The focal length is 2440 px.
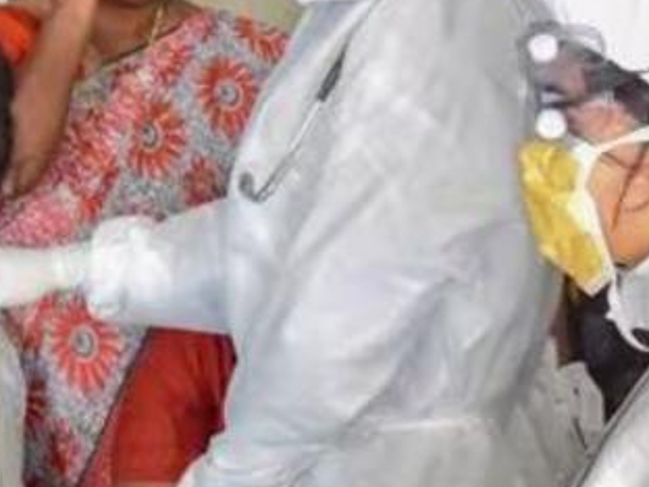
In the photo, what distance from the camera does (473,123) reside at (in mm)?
2579

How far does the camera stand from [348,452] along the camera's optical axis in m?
2.60

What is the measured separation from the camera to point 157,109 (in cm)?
319

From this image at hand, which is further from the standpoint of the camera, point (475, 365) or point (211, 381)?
point (211, 381)

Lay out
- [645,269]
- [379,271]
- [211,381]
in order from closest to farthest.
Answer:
[645,269] → [379,271] → [211,381]

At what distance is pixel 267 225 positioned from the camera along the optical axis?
265 cm

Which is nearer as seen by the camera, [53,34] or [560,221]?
[560,221]

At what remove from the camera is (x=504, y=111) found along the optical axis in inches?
103

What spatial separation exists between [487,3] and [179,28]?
2.24 ft

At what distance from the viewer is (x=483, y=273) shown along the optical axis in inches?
101

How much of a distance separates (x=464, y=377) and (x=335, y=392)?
165mm

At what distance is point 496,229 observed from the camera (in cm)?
258

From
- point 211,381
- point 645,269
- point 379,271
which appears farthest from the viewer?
point 211,381

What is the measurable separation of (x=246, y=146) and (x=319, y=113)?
0.14 m

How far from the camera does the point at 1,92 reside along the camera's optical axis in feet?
3.68

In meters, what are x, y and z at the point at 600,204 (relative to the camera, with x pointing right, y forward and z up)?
(0.22, 1.97, 0.03)

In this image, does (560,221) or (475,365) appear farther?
(475,365)

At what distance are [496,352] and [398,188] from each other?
0.73 ft

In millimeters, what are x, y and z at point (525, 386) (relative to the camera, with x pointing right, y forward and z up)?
(226, 2742, -161)

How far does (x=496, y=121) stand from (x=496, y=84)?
0.04 meters

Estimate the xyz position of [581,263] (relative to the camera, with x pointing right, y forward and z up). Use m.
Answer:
(0.21, 2.03, -0.02)

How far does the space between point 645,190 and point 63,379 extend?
132 cm

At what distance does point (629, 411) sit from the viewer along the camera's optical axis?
1.91 metres
